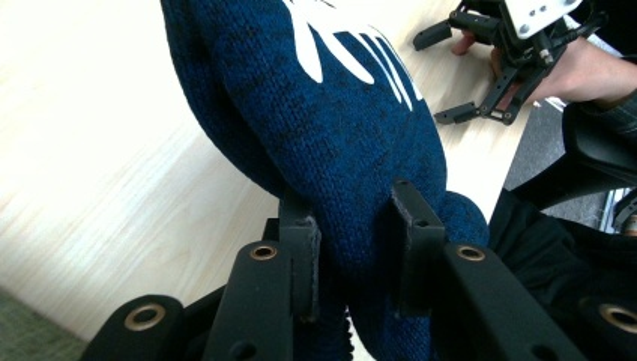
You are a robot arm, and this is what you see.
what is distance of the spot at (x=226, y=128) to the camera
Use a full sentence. In camera coordinates, the spot at (x=226, y=128) has a depth of 9.6 cm.
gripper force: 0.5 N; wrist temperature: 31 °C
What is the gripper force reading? 0.5 N
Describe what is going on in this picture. A black gripper is holding a piece of dark blue knitted fabric with white markings above a light wooden table. At the upper right, a person's hand is at another black gripper-like device. Dark clothing and a grey floor can be seen past the table's edge.
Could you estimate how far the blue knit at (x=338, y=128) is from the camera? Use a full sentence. The distance from the camera to the blue knit at (x=338, y=128) is 9.0 cm.
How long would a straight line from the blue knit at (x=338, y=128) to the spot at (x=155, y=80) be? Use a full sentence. The segment joining the blue knit at (x=338, y=128) and the spot at (x=155, y=80) has a length of 27.1 cm.
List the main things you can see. Blue knitted fabric, wooden table, black grippers, a hand
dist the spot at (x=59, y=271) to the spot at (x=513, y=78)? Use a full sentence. Between the spot at (x=59, y=271) and the spot at (x=513, y=78), the distance is 42.9 cm.
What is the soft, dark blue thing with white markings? It is a piece of knitted fabric, possibly a garment.
